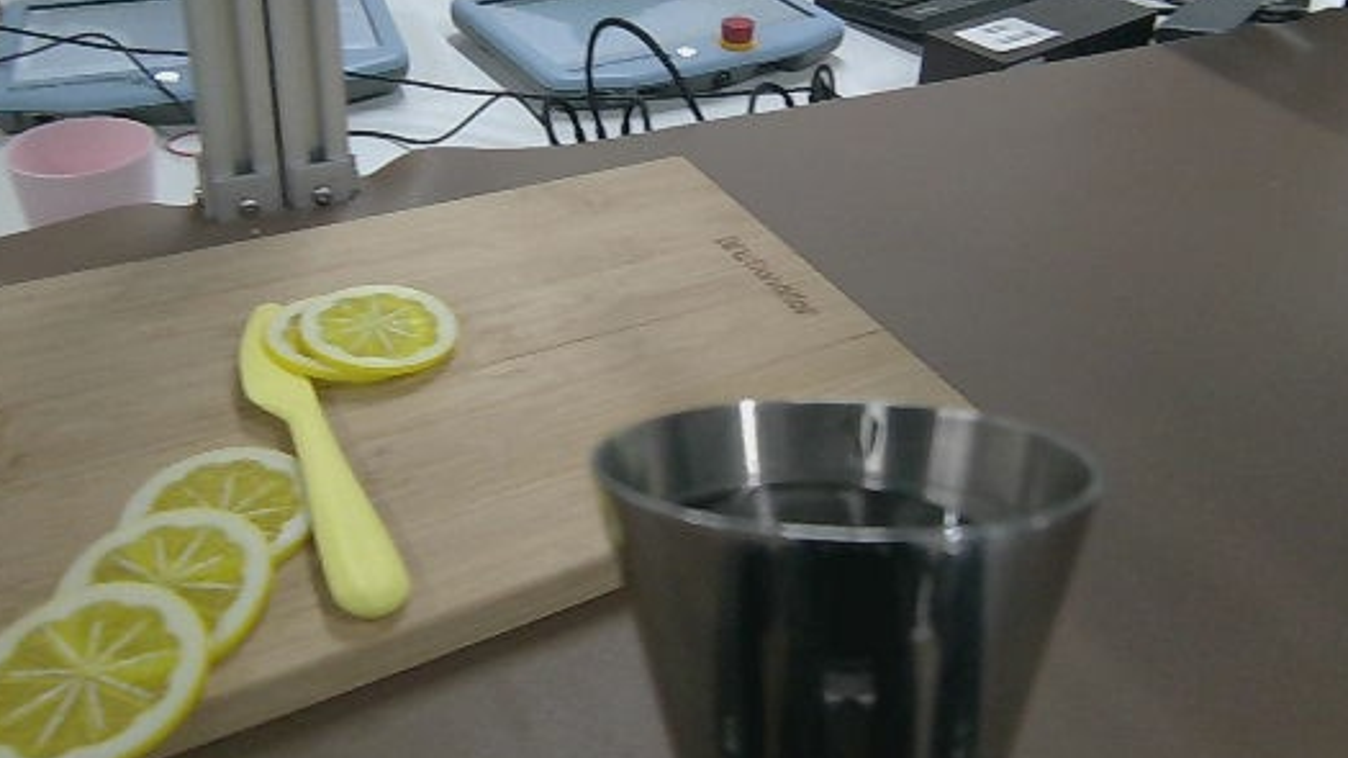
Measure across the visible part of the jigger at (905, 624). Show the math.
Physical span ≈ 3.5 cm
Edge pixels: (638, 624), (1051, 624)
Apparent span = 1051 - 638 = 413 px
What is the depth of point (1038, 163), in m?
0.68
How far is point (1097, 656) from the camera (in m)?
0.37
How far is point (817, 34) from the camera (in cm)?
104.3
